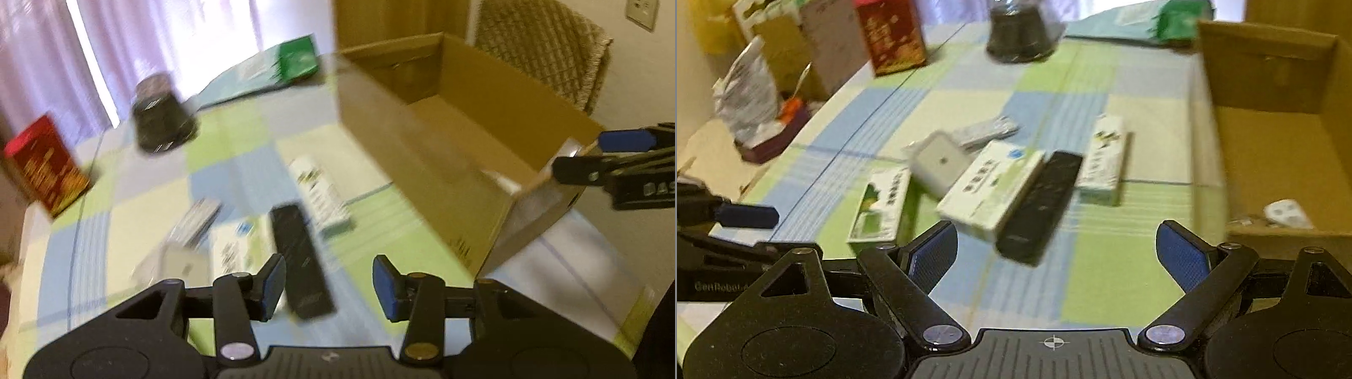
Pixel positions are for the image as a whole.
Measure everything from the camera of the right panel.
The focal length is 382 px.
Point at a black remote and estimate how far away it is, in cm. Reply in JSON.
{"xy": [1041, 207], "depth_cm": 36.8}
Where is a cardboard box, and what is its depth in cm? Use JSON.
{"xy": [1308, 139], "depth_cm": 42.2}
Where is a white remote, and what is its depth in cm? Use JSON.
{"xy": [1285, 213], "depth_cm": 32.0}
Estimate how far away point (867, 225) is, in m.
0.339
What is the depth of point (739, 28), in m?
1.051
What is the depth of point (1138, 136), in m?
0.465
